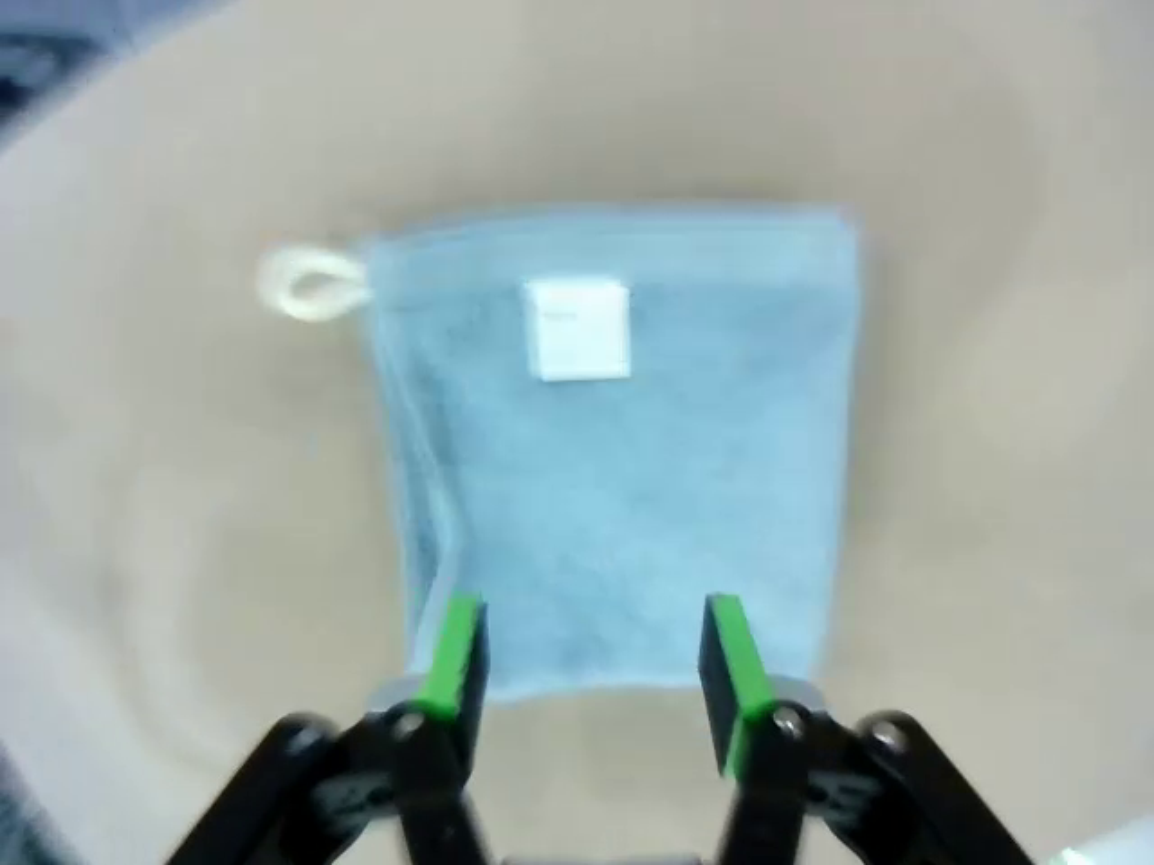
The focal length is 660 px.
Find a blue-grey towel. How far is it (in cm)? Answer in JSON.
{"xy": [590, 505], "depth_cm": 24.2}
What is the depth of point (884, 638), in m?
0.27
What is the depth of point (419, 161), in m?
0.22
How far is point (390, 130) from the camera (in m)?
0.22
